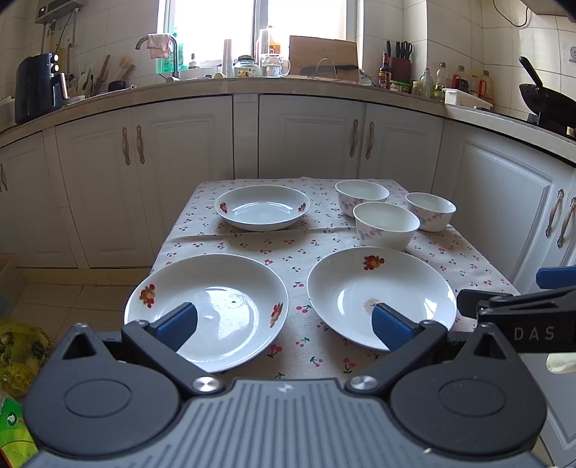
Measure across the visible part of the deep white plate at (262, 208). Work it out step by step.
Actual size ~ 17.1 cm
Edge pixels: (215, 208), (309, 208)
Size in the image = 309 - 215 = 94 px
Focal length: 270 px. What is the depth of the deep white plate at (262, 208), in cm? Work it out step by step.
Distance from the camera = focal length * actual size / size in the image = 270 * 17.1 / 94 = 49.1 cm
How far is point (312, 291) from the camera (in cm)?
29.0
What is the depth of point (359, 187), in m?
0.55
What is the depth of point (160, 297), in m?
0.30
